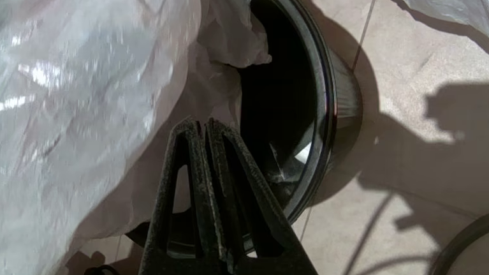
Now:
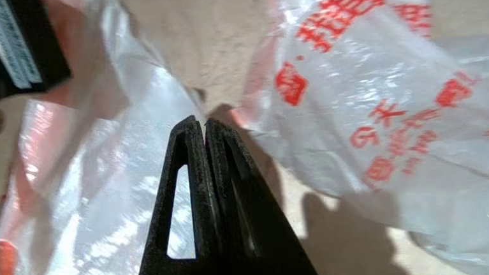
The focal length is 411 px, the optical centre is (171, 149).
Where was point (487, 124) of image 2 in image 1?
out of view
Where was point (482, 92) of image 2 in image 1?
out of view
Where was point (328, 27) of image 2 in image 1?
out of view
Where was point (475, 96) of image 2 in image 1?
out of view
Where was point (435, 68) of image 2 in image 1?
out of view
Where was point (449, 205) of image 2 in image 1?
out of view
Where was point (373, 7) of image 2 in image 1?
out of view
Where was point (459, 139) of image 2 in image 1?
out of view
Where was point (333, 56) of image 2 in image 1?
out of view
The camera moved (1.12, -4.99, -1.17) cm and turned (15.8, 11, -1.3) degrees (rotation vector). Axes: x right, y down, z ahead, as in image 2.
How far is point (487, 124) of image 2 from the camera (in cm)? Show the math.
In image 1: out of view, so can't triangulate
Depth by eye: about 33.1 cm
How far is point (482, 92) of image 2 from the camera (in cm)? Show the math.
In image 1: out of view, so can't triangulate
Depth by eye: about 31.3 cm
